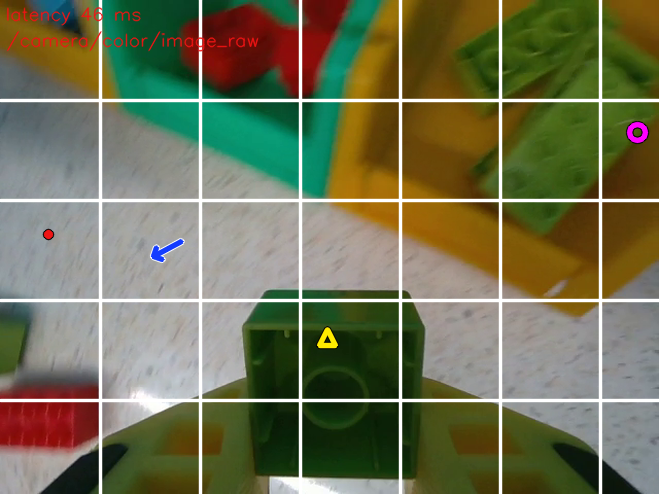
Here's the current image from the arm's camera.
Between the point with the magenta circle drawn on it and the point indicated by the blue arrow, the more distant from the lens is the point indicated by the blue arrow.
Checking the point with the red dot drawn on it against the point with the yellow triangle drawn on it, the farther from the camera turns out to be the point with the red dot drawn on it.
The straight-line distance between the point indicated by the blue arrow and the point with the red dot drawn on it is 77 mm.
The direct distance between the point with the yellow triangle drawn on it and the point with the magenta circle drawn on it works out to 145 mm.
